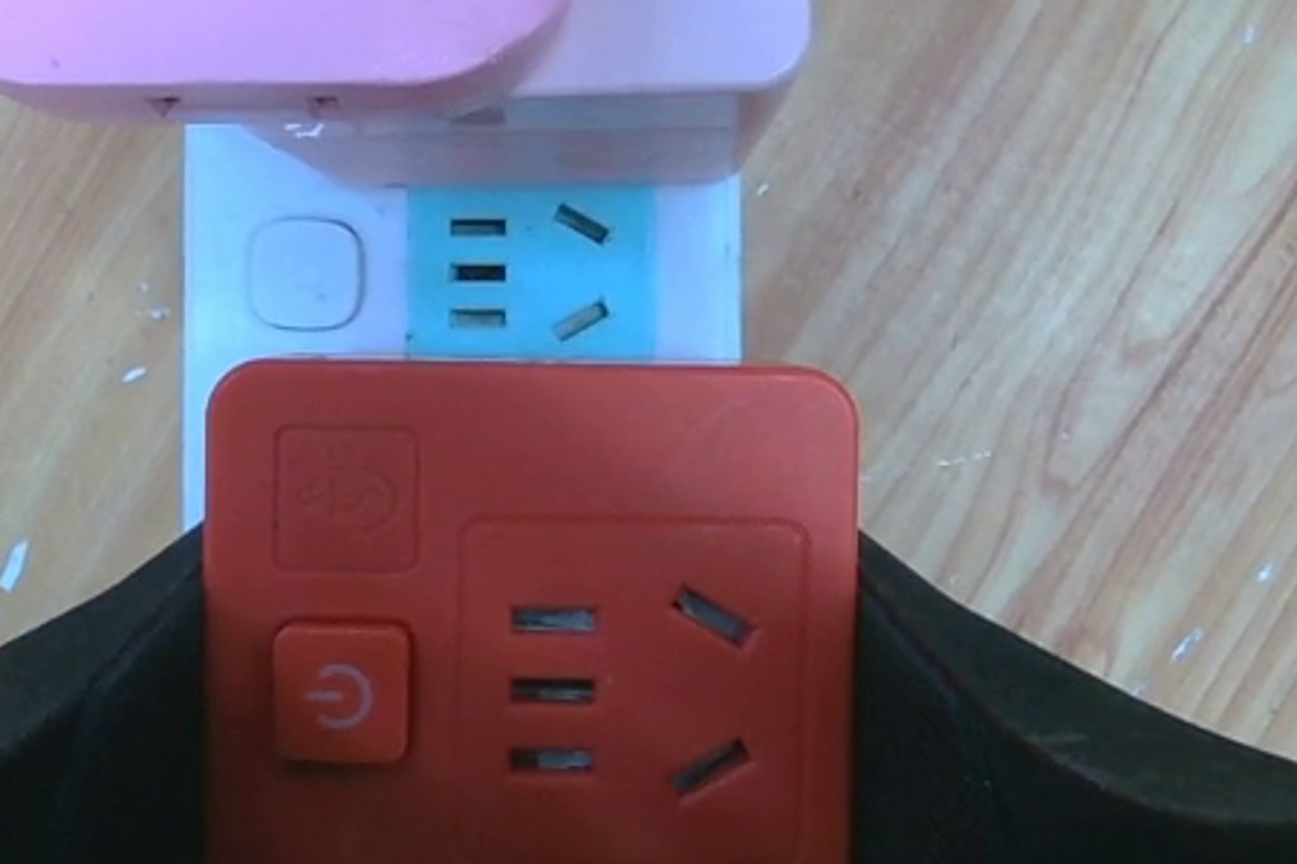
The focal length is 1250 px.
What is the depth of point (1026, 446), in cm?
19.6
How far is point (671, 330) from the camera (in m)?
0.169
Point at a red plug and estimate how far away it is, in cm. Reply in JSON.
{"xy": [535, 544], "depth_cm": 11.0}
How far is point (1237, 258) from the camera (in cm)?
19.4
